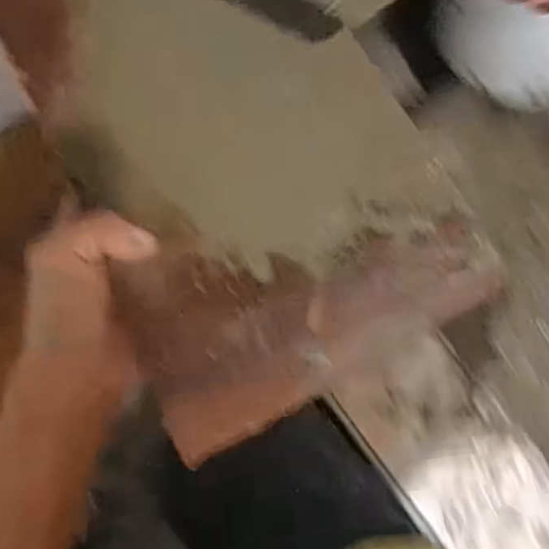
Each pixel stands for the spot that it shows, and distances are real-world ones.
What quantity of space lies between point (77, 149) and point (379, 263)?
7.30 inches

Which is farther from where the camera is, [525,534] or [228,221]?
[525,534]

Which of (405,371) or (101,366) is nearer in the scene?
(101,366)

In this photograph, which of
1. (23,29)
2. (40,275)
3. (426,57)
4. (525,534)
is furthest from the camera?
(426,57)

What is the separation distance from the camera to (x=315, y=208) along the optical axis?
36.0 cm

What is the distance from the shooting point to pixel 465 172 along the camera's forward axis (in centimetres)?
85.2

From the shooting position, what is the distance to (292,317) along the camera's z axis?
0.35m

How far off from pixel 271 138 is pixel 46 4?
0.17 m

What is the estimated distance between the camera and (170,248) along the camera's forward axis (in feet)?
1.17

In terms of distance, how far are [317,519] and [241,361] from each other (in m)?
0.37

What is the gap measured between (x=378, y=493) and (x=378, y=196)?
39.4cm

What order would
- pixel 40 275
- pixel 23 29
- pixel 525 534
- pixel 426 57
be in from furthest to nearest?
pixel 426 57
pixel 525 534
pixel 23 29
pixel 40 275

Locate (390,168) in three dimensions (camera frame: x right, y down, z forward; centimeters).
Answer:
(6.7, -6.2, 36.3)

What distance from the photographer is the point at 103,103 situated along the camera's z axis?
361mm

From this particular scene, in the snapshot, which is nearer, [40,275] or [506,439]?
[40,275]

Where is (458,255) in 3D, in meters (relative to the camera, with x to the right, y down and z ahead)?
(0.101, -0.011, 0.353)

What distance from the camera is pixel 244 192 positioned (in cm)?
36.3

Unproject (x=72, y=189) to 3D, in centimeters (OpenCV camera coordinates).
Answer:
(-11.7, -5.0, 36.7)

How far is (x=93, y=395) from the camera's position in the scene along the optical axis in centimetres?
36.2

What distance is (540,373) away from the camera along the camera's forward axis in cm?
83.1

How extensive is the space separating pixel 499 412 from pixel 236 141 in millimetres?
519

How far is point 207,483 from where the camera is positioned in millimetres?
684
